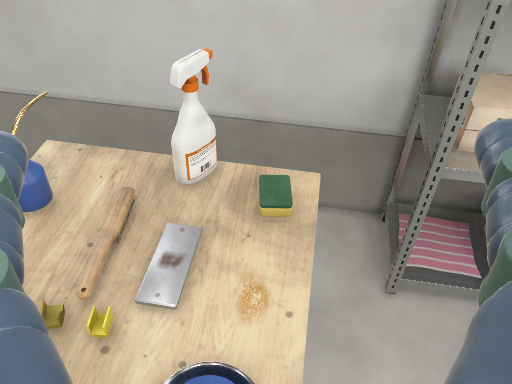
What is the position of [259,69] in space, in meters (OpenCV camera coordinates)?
(0.014, -0.483, 1.816)

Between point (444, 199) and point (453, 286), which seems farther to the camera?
point (444, 199)

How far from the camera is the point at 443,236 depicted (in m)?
1.977

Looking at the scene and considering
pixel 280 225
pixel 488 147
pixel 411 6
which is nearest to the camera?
pixel 488 147

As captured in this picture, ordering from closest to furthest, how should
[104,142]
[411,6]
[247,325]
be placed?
[247,325], [411,6], [104,142]

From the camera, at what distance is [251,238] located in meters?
0.875

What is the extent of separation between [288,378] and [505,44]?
4.815 feet

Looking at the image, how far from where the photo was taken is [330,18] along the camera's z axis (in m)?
1.639

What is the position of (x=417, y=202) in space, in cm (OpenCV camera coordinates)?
(54.3, 3.5, 154.6)

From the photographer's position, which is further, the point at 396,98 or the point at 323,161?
the point at 323,161

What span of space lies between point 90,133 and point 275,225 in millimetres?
1539

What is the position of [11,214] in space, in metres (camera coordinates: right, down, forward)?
(-0.038, 0.004, 0.072)

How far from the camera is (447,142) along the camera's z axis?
1359mm

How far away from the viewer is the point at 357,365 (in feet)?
5.389

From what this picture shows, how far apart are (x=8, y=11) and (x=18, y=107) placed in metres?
0.460

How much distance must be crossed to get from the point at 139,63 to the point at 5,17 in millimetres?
555

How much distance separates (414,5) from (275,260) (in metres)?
1.166

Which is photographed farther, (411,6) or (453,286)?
(453,286)

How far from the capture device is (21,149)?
3.43 inches

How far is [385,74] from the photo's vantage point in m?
1.746

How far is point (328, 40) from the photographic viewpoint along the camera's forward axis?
5.557ft

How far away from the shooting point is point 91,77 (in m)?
1.967

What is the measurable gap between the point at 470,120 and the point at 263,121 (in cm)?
84.1
